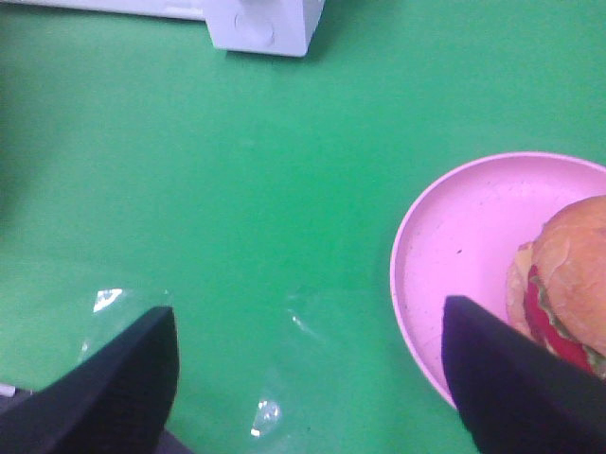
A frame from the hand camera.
Left/right offset of the burger with respect to the end effector? -> right 14.7 cm
Which way is the pink plate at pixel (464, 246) from the gripper, left or right? -> right
how far do the fingers have to go forward to get to the pink plate -> 22.0 cm
